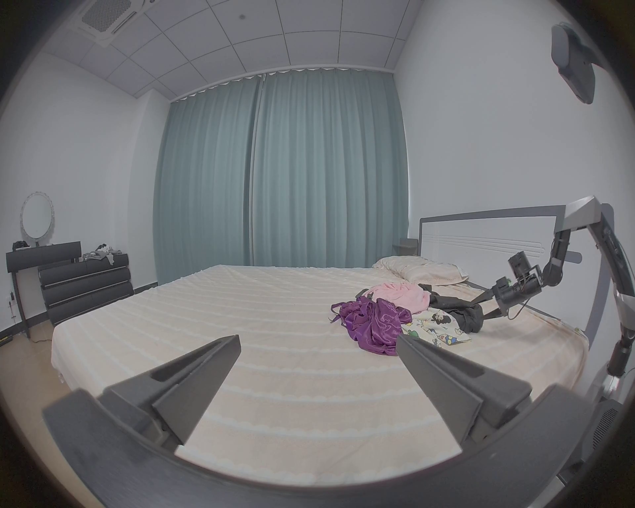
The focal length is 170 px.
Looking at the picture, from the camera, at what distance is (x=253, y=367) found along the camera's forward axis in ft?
1.130

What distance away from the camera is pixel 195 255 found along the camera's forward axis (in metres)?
1.847

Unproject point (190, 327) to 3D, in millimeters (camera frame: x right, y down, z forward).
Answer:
(-428, 253, 475)

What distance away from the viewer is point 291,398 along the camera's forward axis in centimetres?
26.7

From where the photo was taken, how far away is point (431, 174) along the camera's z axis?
4.119 ft

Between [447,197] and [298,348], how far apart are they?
55.02 inches

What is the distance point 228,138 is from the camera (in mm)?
1677

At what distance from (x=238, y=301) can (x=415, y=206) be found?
69.41 inches

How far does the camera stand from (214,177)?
1.733 m

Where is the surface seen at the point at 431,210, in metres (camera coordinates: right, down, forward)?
(0.999, -0.378, 1.303)

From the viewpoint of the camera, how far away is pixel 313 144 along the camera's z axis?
1667 millimetres

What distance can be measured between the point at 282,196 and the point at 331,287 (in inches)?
46.96

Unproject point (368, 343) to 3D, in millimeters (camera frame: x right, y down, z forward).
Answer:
(138, 239, 417)

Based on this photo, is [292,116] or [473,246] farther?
[292,116]

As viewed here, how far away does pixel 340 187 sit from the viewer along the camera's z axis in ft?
5.602

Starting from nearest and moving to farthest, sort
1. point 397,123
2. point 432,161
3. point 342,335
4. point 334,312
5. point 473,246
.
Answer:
point 342,335, point 334,312, point 473,246, point 432,161, point 397,123

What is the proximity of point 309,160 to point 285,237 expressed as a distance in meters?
0.857

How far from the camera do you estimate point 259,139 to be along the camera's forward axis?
1674mm

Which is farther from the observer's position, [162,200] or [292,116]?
[162,200]

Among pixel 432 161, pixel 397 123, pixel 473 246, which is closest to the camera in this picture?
pixel 473 246

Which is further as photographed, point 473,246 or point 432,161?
point 432,161

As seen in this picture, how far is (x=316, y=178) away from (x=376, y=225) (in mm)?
819

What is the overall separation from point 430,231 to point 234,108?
261.4cm
